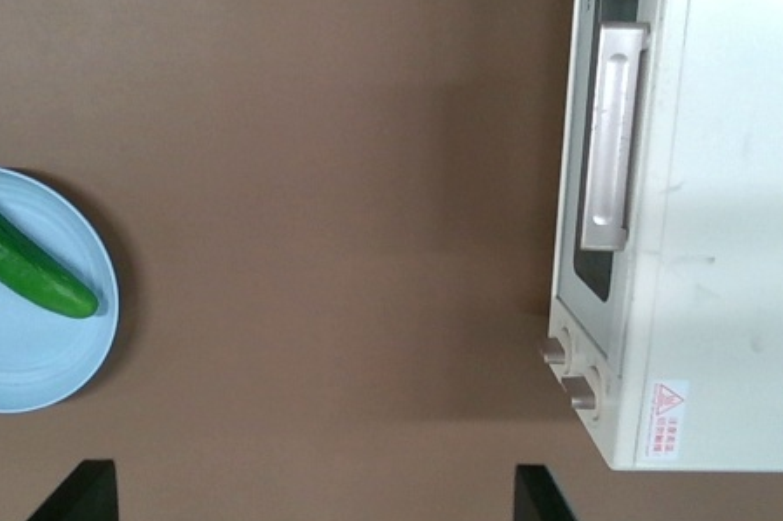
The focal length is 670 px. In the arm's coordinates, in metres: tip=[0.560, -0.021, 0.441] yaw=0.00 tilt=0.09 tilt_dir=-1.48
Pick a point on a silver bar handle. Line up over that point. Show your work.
Silver bar handle: pixel (625, 40)
Going straight down, the gripper lands at: (357, 185)
Error right in the picture ≈ 0.157 m
Error up in the picture ≈ 0.107 m
Picture right, in the arm's axes = (cos(yaw), sin(yaw)) = (cos(0.00), sin(0.00)) = (1.000, 0.000)
Picture up, in the arm's axes = (-sin(yaw), cos(yaw)) = (0.000, 1.000)
Move = error right × picture right + error up × picture up = 0.157 × (1.000, 0.000) + 0.107 × (0.000, 1.000) = (0.157, 0.107) m
Target = tip + move = (0.560, -0.021) + (0.157, 0.107) = (0.717, 0.086) m
Length of the move = √(0.157² + 0.107²) = 0.190 m
Lined up before moving (within 0.02 m)? 0.190 ≥ 0.02, so no
